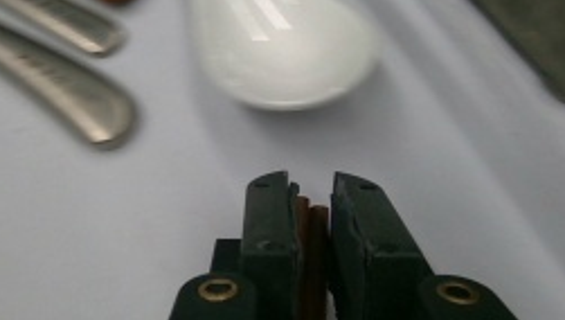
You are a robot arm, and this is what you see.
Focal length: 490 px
(1) How far away does the spot at (16,246) sit from the point where this was shot?
[A] 11.9 centimetres [B] 24.2 centimetres
Solution: [A]
(2) Pick the farther one: the spot at (428,192) or the spot at (426,1).
[A] the spot at (426,1) [B] the spot at (428,192)
Solution: [A]
(3) How distant is the spot at (16,246) from the spot at (19,278), in cm?
Solution: 0.8 centimetres
(4) distance from camera to the spot at (109,98)?
[A] 8.1 centimetres [B] 5.0 centimetres [C] 21.7 centimetres [D] 13.3 centimetres
Solution: [D]
